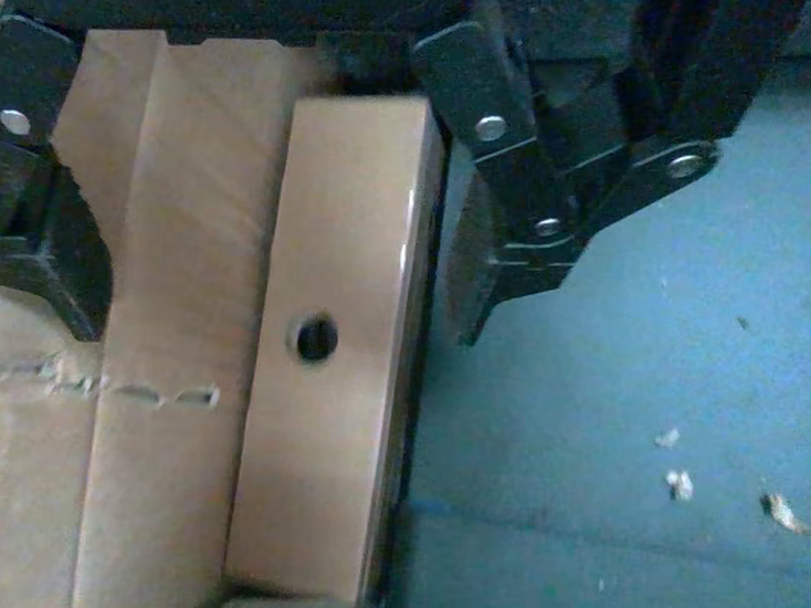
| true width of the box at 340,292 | 5 centimeters |
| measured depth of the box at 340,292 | 22 centimeters |
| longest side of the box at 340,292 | 17 centimeters |
